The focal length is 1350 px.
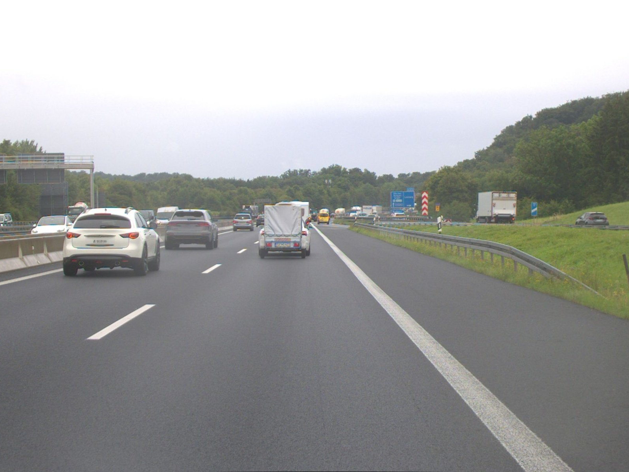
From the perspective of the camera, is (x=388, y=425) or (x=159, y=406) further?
(x=159, y=406)

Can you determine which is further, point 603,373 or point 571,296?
point 571,296

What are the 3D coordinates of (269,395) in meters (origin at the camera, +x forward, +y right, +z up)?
(11.20, -0.37, -1.32)

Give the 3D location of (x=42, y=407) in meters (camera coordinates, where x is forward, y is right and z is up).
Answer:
(10.55, -2.13, -1.33)

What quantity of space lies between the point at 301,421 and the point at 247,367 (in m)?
3.57

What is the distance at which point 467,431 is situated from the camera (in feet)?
31.2

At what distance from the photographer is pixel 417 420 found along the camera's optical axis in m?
9.82

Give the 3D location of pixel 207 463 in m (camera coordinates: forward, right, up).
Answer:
(8.24, -0.65, -1.38)

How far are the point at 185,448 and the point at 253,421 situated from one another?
1.22m

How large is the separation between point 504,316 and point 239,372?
7995 millimetres

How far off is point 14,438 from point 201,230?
154 feet

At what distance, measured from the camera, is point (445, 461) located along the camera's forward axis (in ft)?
27.4

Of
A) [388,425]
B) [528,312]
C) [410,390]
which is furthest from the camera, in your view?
[528,312]

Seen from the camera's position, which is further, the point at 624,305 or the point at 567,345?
the point at 624,305

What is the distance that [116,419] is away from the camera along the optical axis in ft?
32.5

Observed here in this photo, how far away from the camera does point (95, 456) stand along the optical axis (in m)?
8.41

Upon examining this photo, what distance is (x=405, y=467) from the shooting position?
8.14 m

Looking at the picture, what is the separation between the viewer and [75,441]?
29.5ft

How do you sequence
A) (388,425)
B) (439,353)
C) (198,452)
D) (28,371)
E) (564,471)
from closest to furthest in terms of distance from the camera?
(564,471)
(198,452)
(388,425)
(28,371)
(439,353)

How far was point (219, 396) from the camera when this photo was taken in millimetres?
11194

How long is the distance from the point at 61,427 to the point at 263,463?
1.99m

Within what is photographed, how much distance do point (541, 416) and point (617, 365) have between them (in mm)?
3768

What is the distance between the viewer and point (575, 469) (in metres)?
8.11
